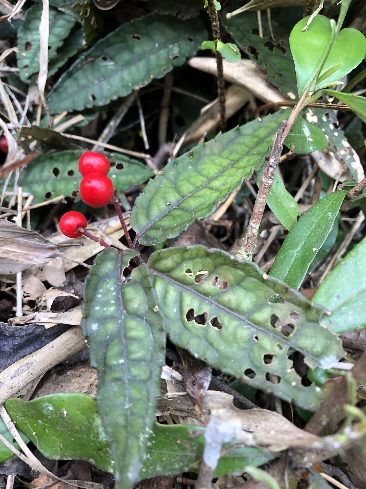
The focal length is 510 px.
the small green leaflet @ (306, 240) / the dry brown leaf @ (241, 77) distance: 87 millimeters
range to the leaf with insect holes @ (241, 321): 161 millimeters
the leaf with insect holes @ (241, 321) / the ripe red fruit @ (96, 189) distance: 64 millimeters
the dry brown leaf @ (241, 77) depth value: 225 millimeters
